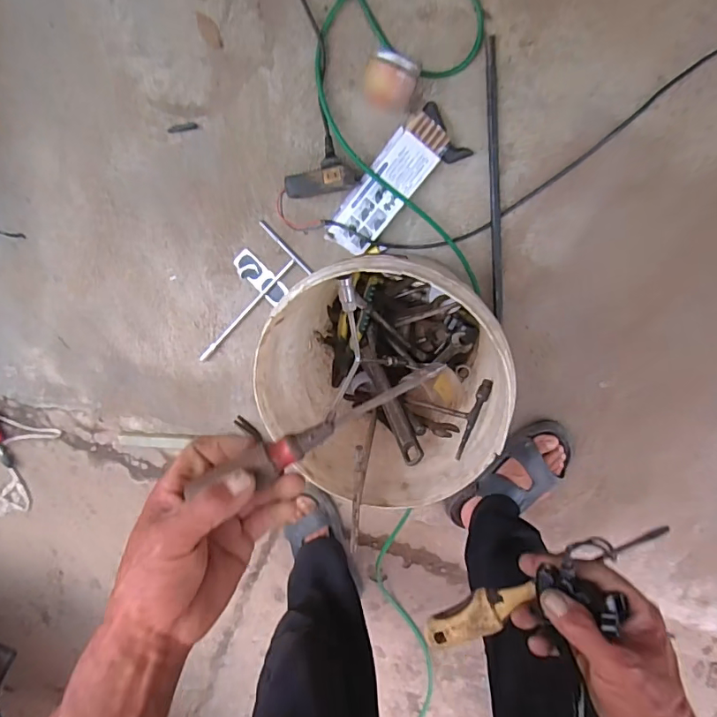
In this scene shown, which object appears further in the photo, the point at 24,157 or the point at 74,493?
the point at 74,493

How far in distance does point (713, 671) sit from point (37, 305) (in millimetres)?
1636

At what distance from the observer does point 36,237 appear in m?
1.025

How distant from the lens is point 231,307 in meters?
0.995

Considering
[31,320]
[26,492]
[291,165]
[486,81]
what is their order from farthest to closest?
1. [26,492]
2. [31,320]
3. [291,165]
4. [486,81]

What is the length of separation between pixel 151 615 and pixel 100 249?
34.37 inches

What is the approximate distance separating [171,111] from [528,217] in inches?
26.17

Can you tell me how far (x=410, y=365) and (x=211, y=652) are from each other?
0.865 metres

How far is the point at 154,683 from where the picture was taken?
0.314 metres

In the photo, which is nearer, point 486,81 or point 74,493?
point 486,81

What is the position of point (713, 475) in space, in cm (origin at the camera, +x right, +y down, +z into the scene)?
(67.8, 22.4, 97.3)

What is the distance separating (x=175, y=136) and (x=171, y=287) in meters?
0.278

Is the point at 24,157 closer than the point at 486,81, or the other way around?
the point at 486,81

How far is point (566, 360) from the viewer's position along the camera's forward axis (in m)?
0.933

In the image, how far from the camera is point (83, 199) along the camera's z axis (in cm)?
97.8

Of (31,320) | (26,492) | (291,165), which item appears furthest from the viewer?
(26,492)

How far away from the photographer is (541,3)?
2.622 ft

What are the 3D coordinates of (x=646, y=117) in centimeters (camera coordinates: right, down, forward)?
(46.0, -38.4, 81.2)

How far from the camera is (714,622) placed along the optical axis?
1.074 m

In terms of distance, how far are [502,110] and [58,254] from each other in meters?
0.882

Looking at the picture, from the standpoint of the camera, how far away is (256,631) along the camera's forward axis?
117.8 centimetres

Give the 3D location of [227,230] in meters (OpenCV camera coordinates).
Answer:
(-0.247, -0.242, 0.960)

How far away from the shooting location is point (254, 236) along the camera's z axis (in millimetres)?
951
